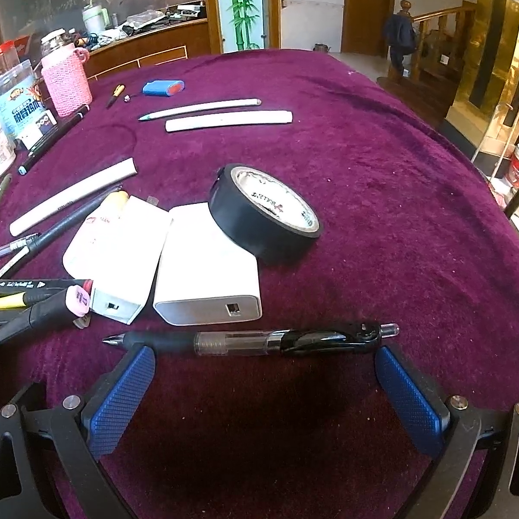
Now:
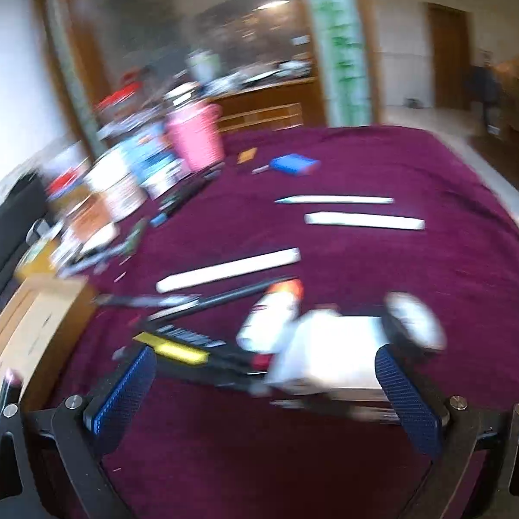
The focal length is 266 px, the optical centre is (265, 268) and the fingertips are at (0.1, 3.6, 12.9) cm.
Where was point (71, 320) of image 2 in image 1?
out of view
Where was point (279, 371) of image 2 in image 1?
[93, 292]
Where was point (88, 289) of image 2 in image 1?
out of view
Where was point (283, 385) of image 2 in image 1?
[97, 311]
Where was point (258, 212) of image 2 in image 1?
[117, 136]
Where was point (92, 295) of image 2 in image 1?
out of view
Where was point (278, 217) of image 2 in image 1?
[136, 135]
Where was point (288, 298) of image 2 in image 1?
[117, 205]
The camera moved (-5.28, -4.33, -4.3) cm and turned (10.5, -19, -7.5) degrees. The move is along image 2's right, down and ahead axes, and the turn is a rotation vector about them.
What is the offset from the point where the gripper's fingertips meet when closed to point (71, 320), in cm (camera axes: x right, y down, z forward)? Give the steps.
In image 1: out of view, so can't triangulate
Depth ≈ 24.4 cm
Right of the camera ≈ -22.5 cm
Down from the camera ≈ 6.0 cm
Offset = (right, down, depth) - fingertips = (-22.5, 6.0, 24.4) - (0.1, 3.6, 12.9) = (-22.6, 2.4, 11.5) cm
Between the fingers? no
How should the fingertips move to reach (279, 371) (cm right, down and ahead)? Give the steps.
In image 1: (93, 292)
Lens distortion: too large to triangulate
Depth ≈ 16.8 cm
Right of the camera ≈ 1.0 cm
Down from the camera ≈ 6.9 cm
Offset = (right, down, depth) - fingertips = (1.0, 6.9, 16.8) - (0.1, 3.6, 12.9) = (0.9, 3.3, 3.9) cm
Between the fingers? no
